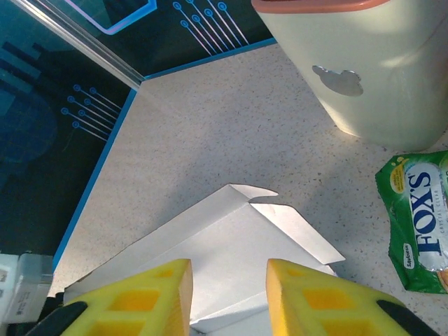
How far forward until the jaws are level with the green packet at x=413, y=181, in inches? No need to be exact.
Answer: 6in
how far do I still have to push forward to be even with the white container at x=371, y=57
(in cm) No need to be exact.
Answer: 14cm
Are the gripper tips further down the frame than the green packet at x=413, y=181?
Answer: Yes
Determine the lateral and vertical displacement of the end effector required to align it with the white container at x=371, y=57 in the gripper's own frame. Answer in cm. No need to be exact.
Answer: Right: 10cm and up: 6cm
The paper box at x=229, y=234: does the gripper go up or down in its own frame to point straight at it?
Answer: Down
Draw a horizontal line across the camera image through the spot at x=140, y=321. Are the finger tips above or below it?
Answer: Above
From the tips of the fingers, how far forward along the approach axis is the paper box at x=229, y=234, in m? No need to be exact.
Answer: 0.11m
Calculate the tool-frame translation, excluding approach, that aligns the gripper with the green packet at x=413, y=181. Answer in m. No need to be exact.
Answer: Right: 0.18m and down: 0.05m
